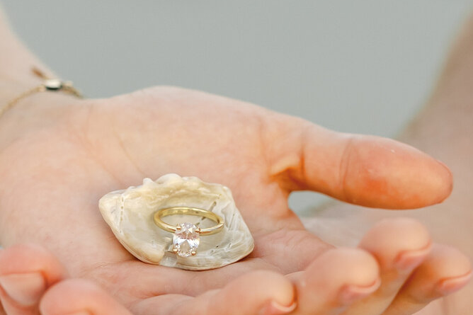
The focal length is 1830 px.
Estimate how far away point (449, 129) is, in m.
0.632
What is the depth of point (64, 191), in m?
0.547
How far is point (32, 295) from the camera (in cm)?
45.0
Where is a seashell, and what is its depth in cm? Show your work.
Position in the image: (163, 243)
Opposite edges: (98, 206), (253, 238)
Size in the image = √((253 - 98)² + (238 - 206)²) = 158 px
Physical size ≈ 4.6 cm
Depth = focal length × physical size / size in the image = 1830 × 4.6 / 158 = 53.3 cm
